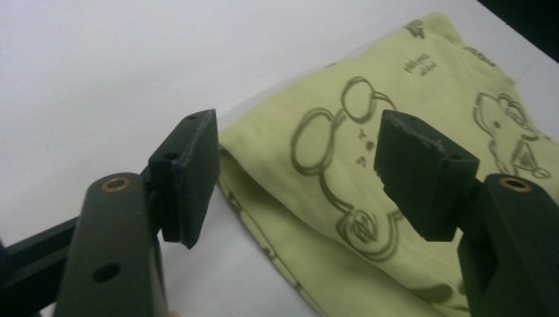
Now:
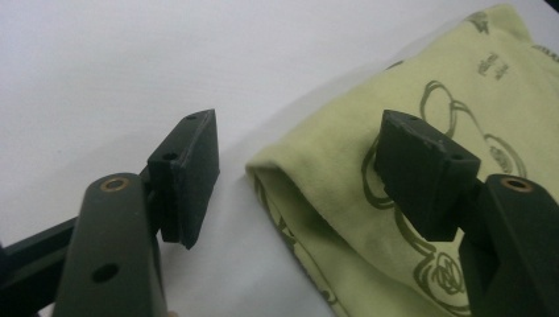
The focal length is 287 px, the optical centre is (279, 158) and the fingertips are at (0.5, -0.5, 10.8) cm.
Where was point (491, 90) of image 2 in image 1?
[414, 84]
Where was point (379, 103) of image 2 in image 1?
[305, 95]
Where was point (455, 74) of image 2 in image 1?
[382, 71]
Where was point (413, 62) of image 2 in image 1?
[344, 63]
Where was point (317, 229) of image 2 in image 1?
[259, 197]
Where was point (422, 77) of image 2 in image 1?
[347, 73]
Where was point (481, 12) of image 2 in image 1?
[418, 20]
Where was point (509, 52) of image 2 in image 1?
[439, 52]
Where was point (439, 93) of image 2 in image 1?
[361, 85]
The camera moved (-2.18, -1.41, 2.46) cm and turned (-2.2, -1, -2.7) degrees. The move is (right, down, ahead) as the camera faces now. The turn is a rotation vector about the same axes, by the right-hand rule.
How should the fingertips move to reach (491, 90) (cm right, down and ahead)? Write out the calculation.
In image 1: (414, 84)
Lens distortion: small
With the camera's turn undone = (414, 84) rotated by (2.2, 1, 2.7) degrees = (425, 78)
Shift in x = 425 - 491 = -66 px
Pixels from centre = 425 - 279 = 146 px
Depth = (focal length * move right - pixels from centre * move ahead) / shift = (287 * (-2.18) - 146 * 2.46) / (-66) = (-625.66 - 359.16) / (-66) = -984.82 / (-66) = 14.9 cm
Right of the camera = (x - centre x) * depth / focal length = (491 - 279) * 14.9 / 287 = 11.0 cm
Down from the camera = (y - centre y) * depth / focal length = (90 - 158) * 14.9 / 287 = -3.5 cm
Offset = (right, down, depth) - fingertips = (11.0, -3.5, 14.9) - (0.5, -0.5, 10.8) = (10.5, -3.0, 4.1) cm
Is that point where the fingertips would close? no
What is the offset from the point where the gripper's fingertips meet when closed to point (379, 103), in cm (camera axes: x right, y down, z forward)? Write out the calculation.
In image 1: (305, 95)
Lens distortion: small
With the camera's turn undone = (305, 95) rotated by (2.2, 1, 2.7) degrees = (314, 85)
Shift in x = 314 - 379 = -65 px
Pixels from centre = 314 - 279 = 35 px
Depth = (focal length * move right - pixels from centre * move ahead) / shift = (287 * (-2.18) - 35 * 2.46) / (-65) = (-625.66 - 86.1) / (-65) = -711.76 / (-65) = 11.0 cm
Right of the camera = (x - centre x) * depth / focal length = (379 - 279) * 11.0 / 287 = 3.8 cm
Down from the camera = (y - centre y) * depth / focal length = (103 - 158) * 11.0 / 287 = -2.1 cm
Offset = (right, down, depth) - fingertips = (3.8, -2.1, 11.0) - (0.5, -0.5, 10.8) = (3.3, -1.6, 0.2) cm
Is that point where the fingertips would close? maybe
